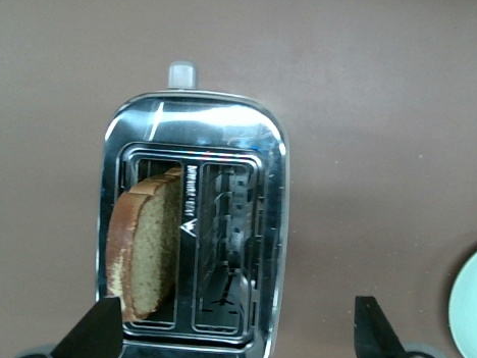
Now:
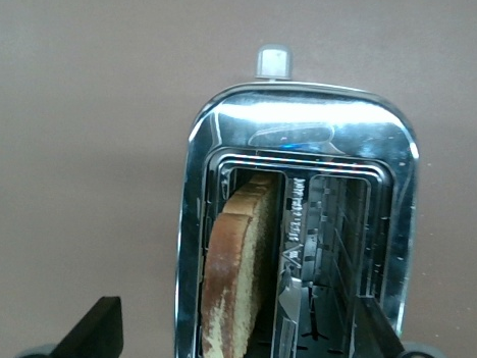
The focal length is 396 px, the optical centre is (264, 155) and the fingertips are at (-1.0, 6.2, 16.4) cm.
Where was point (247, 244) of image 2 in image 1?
[146, 216]
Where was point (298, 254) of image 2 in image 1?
[193, 227]
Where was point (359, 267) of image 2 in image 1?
[245, 238]
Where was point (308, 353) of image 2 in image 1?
[212, 314]
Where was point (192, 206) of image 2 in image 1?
[108, 190]
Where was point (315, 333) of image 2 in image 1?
[223, 300]
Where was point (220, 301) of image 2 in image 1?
[119, 258]
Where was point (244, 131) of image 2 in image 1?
[148, 129]
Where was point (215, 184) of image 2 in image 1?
[127, 172]
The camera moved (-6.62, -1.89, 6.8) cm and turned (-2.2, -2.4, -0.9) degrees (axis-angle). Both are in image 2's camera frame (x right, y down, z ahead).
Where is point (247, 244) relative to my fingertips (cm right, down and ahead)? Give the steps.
Match in image 1: (146, 216)
Lens distortion: small
Without the rotation = (146, 216) rotated by (2.2, 2.4, 0.9) degrees = (164, 198)
Disparity in x = 164 − 247 = -83 px
Pixels from centre = 164 − 264 = -100 px
Depth = (focal length × move right − pixels from centre × move ahead) ÷ disparity = (396 × (-6.62) − (-100) × 6.8) ÷ (-83) = (-2621.52 − (-680)) ÷ (-83) = -1941.52 ÷ (-83) = 23.4 cm
Right of the camera = (x − centre x) × depth ÷ focal length = (247 − 264) × 23.4 ÷ 396 = -1.0 cm
Down from the camera = (y − centre y) × depth ÷ focal length = (244 − 155) × 23.4 ÷ 396 = 5.3 cm
From the fingertips = (right, down, depth) − fingertips = (-1.0, 5.3, 23.4) − (-1.0, 6.2, 16.4) = (0.0, -0.9, 7.0) cm
Between the fingers? no
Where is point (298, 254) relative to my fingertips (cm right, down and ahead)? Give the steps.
Match in image 1: (193, 227)
Lens distortion: small
Without the rotation = (193, 227) rotated by (2.2, 2.4, 0.9) degrees = (209, 210)
Disparity in x = 209 − 298 = -89 px
Pixels from centre = 209 − 264 = -55 px
Depth = (focal length × move right − pixels from centre × move ahead) ÷ disparity = (396 × (-6.62) − (-55) × 6.8) ÷ (-89) = (-2621.52 − (-374)) ÷ (-89) = -2247.52 ÷ (-89) = 25.3 cm
Right of the camera = (x − centre x) × depth ÷ focal length = (298 − 264) × 25.3 ÷ 396 = 2.2 cm
Down from the camera = (y − centre y) × depth ÷ focal length = (254 − 155) × 25.3 ÷ 396 = 6.3 cm
From the fingertips = (right, down, depth) − fingertips = (2.2, 6.3, 25.3) − (-1.0, 6.2, 16.4) = (3.2, 0.1, 8.9) cm
Between the fingers? no
